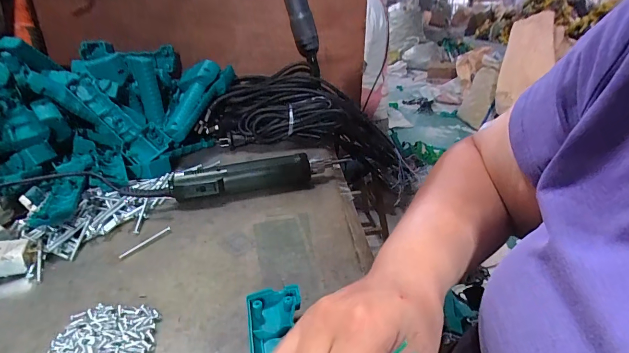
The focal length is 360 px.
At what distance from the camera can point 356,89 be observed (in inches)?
27.87

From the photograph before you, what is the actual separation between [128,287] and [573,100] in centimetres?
39.2

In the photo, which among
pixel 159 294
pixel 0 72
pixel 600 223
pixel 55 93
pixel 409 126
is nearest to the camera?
pixel 600 223

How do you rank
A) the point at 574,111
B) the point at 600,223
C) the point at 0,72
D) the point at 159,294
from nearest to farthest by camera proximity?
the point at 600,223, the point at 574,111, the point at 159,294, the point at 0,72

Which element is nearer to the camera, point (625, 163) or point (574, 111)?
point (625, 163)

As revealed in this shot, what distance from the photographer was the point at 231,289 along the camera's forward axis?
335mm

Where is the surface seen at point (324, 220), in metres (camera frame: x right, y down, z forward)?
(0.012, 0.052, 0.423)

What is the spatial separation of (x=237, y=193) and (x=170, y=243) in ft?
0.378

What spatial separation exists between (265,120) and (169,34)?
1.125 feet

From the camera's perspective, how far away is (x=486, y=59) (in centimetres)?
229.6

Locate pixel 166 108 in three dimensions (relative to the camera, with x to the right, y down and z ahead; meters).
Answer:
(-0.271, -0.124, 0.653)

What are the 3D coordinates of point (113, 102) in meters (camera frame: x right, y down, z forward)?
(-0.309, -0.114, 0.548)

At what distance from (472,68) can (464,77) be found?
128 millimetres

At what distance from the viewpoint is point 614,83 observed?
0.196 m

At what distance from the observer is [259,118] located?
60.6cm

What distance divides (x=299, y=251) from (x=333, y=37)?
400 mm

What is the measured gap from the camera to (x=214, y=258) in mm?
374

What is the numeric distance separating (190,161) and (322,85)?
10.52 inches

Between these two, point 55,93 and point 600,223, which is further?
point 55,93

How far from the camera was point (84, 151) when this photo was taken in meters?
0.532

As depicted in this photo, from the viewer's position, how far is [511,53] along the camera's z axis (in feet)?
6.759

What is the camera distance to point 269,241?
0.390m
